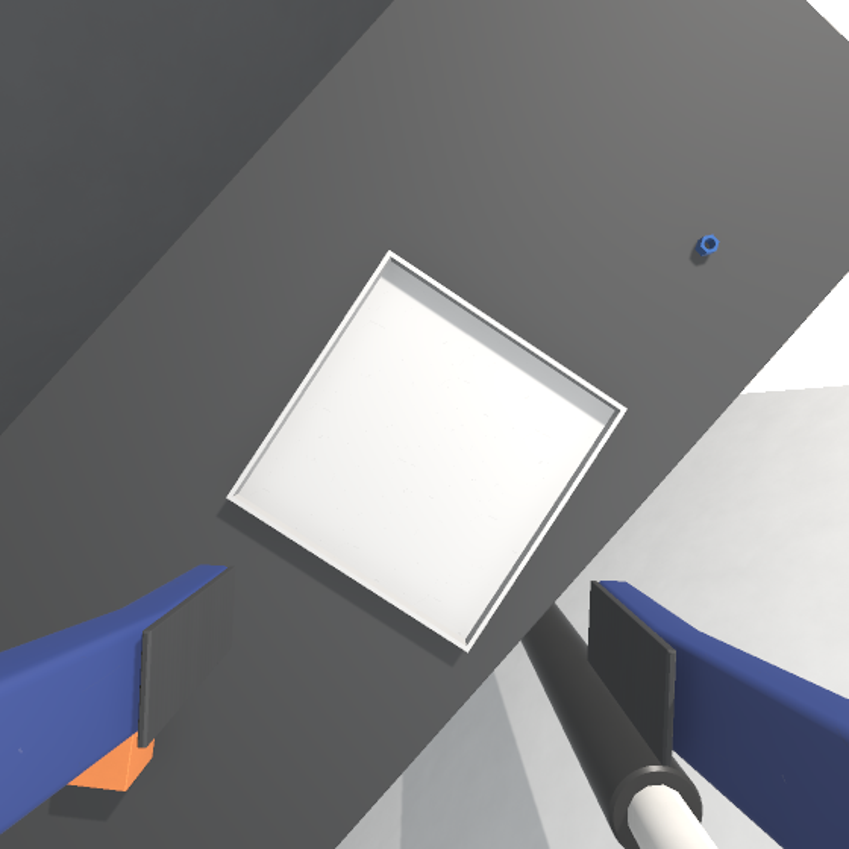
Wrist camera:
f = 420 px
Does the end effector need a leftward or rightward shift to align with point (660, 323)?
right

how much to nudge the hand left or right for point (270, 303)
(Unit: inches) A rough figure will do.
left: 5 in

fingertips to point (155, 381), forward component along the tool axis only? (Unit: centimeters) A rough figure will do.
28 cm

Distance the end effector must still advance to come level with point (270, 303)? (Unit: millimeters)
284 mm

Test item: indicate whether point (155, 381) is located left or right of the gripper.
left

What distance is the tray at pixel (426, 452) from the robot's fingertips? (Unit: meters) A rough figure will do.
0.29 m

